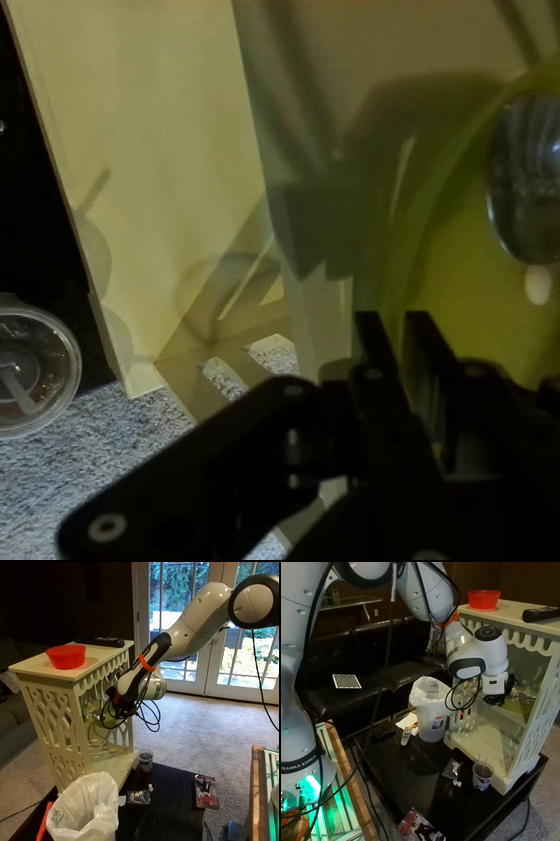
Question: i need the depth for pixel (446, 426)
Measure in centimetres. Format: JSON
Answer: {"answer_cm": 13.3}

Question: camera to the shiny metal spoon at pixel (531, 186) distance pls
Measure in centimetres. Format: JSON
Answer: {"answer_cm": 19.5}

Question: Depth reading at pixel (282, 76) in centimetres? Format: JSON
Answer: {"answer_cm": 16.5}

